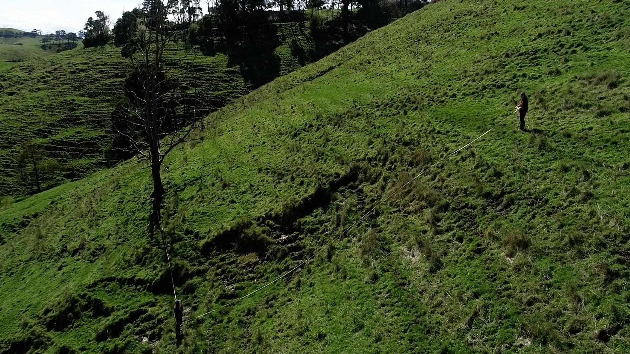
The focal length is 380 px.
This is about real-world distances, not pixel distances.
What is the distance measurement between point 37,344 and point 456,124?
81.8 ft

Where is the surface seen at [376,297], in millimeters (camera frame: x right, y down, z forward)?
(2304, 4466, 13975)

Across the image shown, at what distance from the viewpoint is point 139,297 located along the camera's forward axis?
19.6 meters

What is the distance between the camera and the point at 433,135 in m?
22.0

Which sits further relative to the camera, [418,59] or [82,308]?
[418,59]

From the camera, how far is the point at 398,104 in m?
28.0

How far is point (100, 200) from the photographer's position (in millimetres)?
32114

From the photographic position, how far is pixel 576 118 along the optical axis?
17772 mm

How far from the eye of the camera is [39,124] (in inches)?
2582

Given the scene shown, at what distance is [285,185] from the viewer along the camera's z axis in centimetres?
2365

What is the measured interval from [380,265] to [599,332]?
757cm

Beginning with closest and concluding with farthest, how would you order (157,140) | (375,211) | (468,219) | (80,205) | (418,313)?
(418,313)
(468,219)
(375,211)
(157,140)
(80,205)

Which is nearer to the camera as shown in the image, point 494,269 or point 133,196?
point 494,269

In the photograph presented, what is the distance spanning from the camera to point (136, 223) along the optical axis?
26.0m

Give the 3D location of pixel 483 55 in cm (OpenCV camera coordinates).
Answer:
(1321, -945, 2977)

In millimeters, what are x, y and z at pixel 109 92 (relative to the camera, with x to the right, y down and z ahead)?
(-40041, -16395, 76013)

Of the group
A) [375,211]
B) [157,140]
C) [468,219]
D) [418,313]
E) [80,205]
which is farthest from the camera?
[80,205]

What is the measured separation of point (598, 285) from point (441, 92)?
761 inches

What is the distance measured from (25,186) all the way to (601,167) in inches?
2543

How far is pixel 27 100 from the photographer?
2858 inches

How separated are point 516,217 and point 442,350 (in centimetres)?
601

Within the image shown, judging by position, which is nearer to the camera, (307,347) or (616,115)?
(307,347)

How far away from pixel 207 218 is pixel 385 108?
14829 millimetres
